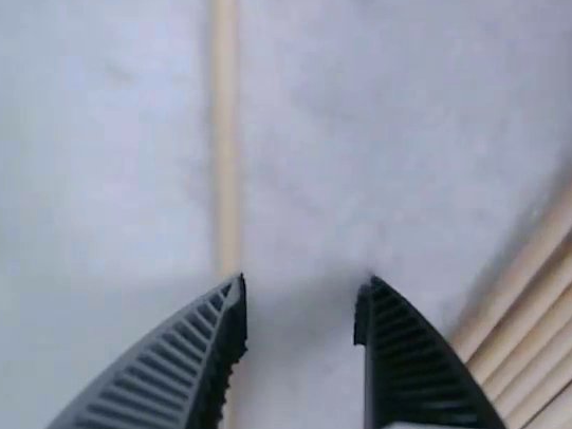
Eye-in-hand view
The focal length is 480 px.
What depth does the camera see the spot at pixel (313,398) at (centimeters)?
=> 13.9 centimeters
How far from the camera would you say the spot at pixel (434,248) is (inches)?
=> 4.8 inches
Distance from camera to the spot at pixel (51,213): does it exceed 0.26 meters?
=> no
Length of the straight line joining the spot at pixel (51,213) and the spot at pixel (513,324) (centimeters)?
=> 12.5 centimeters
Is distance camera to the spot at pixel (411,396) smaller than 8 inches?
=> yes
